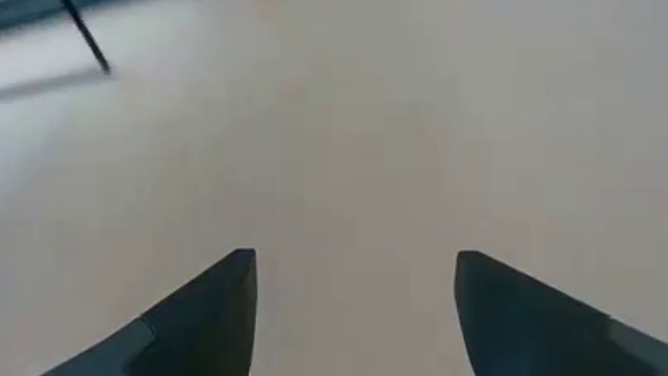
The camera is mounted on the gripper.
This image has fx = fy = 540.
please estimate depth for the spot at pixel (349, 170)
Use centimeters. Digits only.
32.3

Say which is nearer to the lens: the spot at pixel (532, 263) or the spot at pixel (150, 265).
spot at pixel (532, 263)

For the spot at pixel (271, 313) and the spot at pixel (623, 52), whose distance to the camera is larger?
spot at pixel (623, 52)

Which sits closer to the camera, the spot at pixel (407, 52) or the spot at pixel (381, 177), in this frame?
spot at pixel (381, 177)

